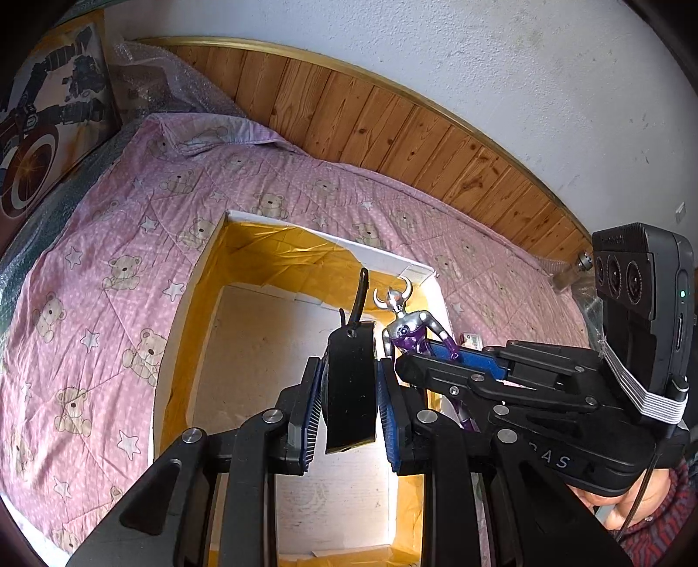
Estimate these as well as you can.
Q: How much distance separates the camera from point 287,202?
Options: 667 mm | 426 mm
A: 426 mm
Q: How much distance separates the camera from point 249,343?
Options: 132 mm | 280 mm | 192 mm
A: 280 mm
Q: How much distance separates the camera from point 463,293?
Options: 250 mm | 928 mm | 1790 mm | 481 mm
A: 481 mm
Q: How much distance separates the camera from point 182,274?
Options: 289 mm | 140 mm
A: 289 mm
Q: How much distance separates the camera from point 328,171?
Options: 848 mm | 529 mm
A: 529 mm
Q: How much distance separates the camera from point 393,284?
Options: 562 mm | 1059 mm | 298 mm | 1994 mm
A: 298 mm
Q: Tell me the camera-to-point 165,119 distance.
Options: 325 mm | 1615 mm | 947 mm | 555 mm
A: 325 mm
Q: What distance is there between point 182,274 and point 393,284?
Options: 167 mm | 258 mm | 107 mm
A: 258 mm
